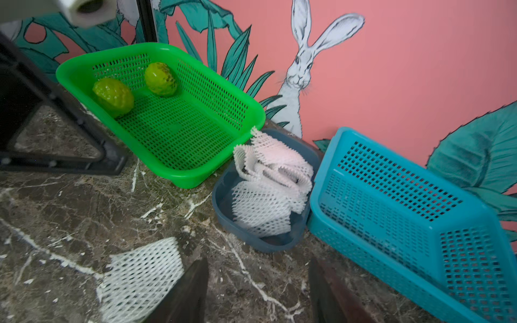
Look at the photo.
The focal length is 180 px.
- gripper pushed 30 cm where it points... still short of the green basket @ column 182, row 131? (Y/N)
- Y
- gripper pushed 7 cm where it points... still short of the marble? (Y/N)
- Y
- Tell me whether the marble is left or right of the end effector. Reply in plain English.
- Left, judging by the image.
